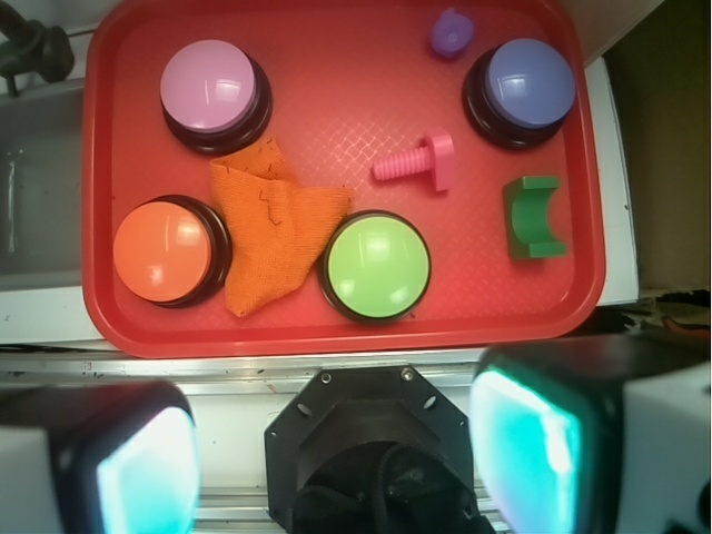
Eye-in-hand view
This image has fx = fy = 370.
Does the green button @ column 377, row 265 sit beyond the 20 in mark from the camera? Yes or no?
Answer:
no
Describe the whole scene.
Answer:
A red tray holds four round buttons with pink, purple-blue, orange and green tops, along with an orange cloth and a few small plastic pieces. The plastic pieces include a pink bolt-like part, a green curved block and a small purple item. Two gripper fingers with a bluish-green glow reach in at the bottom.
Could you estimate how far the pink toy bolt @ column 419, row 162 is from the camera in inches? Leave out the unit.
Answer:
10.3
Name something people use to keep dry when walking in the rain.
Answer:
An umbrella
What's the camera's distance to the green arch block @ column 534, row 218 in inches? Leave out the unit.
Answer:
10.8
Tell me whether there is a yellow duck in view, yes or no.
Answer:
No, there is no yellow duck in view.
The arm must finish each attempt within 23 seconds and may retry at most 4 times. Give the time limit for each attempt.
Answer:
23 seconds
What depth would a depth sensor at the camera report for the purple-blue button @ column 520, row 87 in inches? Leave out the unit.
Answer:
10.0
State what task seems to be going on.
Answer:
The gripper seems to be getting ready to press or pick up one of the things in front of it.
